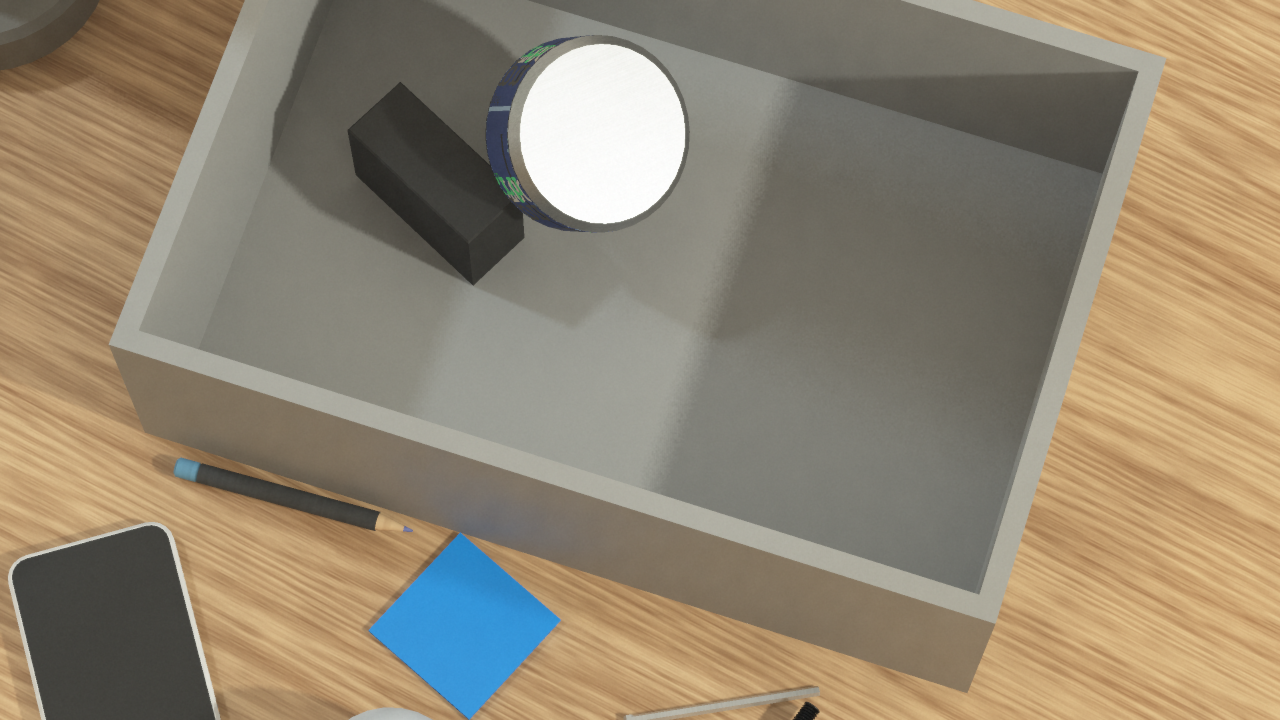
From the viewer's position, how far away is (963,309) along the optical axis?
5.231 ft

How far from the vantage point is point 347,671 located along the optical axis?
1.54 m

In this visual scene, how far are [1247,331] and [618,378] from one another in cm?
28.3

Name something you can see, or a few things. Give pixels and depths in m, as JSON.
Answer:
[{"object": "box", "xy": [435, 183], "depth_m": 1.553}, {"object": "pen", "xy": [285, 496], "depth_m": 1.558}]

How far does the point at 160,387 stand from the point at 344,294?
0.13 meters

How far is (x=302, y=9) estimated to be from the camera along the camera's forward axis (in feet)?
5.19

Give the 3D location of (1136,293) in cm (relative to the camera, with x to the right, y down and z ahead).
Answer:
(22.4, -3.0, 160.1)

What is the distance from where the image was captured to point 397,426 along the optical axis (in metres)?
1.45

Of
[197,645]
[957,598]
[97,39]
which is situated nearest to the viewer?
[957,598]

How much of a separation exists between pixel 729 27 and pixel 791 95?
0.05 m

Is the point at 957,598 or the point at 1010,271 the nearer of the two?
the point at 957,598

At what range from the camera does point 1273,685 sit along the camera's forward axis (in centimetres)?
154.3

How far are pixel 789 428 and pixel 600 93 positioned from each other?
174 mm

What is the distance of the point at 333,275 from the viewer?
1.60 meters

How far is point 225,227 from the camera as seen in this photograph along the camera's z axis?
5.133 feet

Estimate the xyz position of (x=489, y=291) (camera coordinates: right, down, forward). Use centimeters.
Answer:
(-6.8, -3.1, 159.5)

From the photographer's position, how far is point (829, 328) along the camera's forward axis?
1.59 m

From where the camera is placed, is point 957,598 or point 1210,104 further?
point 1210,104
